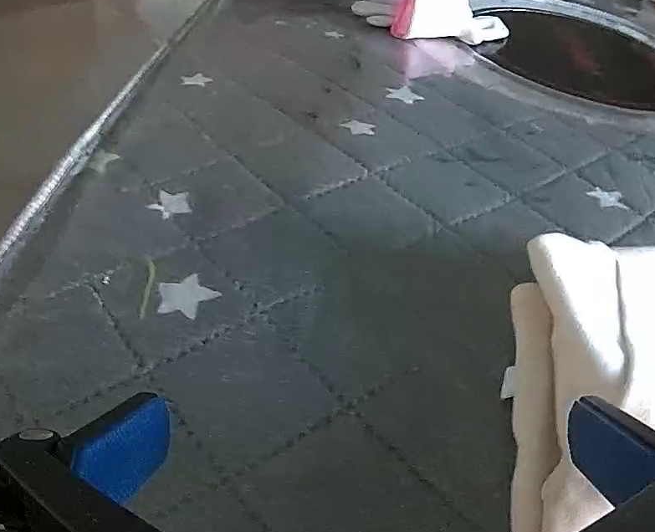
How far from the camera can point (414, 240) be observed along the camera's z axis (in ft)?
0.945

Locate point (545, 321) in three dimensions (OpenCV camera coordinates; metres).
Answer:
(0.082, 0.021, 0.224)

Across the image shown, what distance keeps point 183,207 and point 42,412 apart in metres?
0.129

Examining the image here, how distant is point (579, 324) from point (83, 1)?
288.5 cm

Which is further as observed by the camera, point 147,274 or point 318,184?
point 318,184

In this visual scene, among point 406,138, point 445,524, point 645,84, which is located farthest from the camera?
point 645,84

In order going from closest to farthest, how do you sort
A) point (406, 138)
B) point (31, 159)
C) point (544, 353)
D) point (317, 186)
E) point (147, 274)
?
1. point (544, 353)
2. point (147, 274)
3. point (317, 186)
4. point (406, 138)
5. point (31, 159)

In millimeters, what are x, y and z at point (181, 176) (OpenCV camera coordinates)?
(-77, -46, 318)

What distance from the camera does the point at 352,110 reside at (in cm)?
38.1

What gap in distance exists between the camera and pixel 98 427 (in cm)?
11.3

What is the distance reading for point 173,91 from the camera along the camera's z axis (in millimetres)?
393

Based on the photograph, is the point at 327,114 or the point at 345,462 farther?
the point at 327,114

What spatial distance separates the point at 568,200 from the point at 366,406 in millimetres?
179

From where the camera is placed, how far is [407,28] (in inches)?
18.39

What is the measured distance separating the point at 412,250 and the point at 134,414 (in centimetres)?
18.2

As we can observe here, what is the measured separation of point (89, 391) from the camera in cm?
21.5

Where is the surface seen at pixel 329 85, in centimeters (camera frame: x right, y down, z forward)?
(0.0, -12.1, 40.7)

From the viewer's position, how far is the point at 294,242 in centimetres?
28.2

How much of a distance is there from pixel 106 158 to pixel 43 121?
161.1 centimetres

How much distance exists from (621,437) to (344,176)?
0.779ft

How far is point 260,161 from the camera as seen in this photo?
331 mm

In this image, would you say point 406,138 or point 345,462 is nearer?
point 345,462

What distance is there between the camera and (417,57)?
45.5cm
